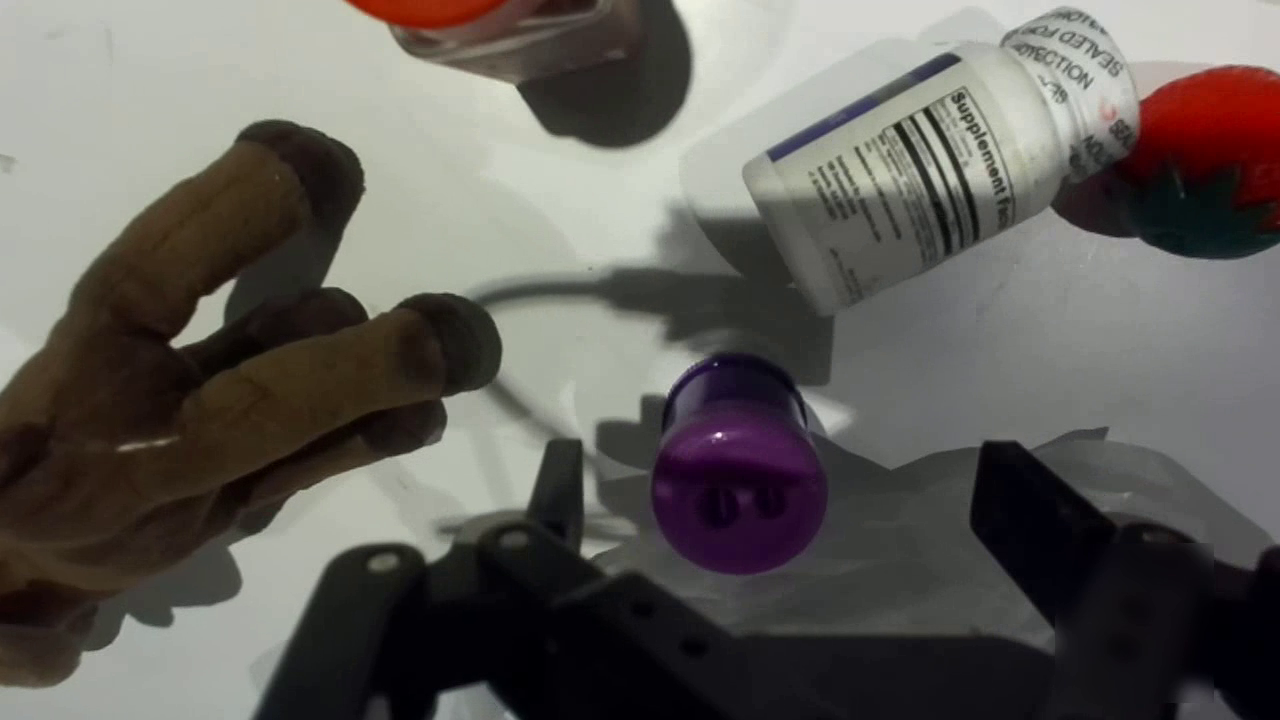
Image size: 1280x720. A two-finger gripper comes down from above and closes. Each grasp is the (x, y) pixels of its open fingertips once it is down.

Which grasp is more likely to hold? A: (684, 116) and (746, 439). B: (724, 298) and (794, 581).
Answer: B

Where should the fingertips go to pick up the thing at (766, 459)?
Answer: [[622, 456], [854, 449]]

